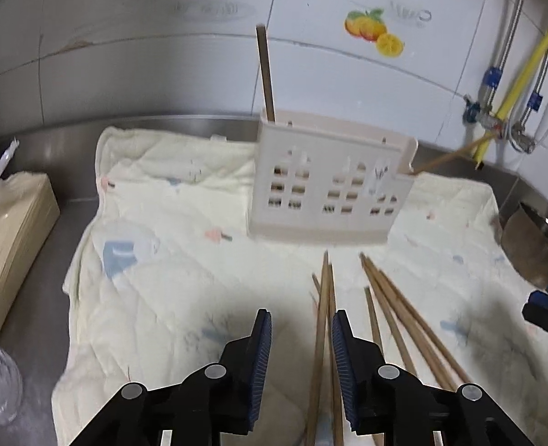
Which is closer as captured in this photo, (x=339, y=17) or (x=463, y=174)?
(x=339, y=17)

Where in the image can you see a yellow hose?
(526, 77)

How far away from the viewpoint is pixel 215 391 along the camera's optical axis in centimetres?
6.3

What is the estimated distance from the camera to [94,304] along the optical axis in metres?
0.219

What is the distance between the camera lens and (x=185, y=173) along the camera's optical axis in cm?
35.2

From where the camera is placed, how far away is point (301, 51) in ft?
1.060

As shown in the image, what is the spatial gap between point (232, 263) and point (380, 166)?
0.189m

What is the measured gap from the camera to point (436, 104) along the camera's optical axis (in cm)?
38.9

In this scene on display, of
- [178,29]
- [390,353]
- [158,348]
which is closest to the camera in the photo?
[158,348]

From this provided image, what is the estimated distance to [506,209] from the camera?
0.526 m

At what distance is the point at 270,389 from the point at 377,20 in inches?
17.83

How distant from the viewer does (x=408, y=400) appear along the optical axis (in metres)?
0.054

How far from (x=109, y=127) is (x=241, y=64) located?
0.185 m

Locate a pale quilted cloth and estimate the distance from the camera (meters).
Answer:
[172, 272], 0.273 meters

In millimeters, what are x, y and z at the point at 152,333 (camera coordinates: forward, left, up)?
(216, 109, -93)

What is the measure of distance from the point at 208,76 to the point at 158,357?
32.7 centimetres

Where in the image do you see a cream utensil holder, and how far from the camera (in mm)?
(326, 190), 296 mm

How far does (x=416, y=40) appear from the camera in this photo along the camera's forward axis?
31.6 cm

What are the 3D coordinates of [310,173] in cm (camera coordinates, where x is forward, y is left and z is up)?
(28.1, -3.7, 5.1)
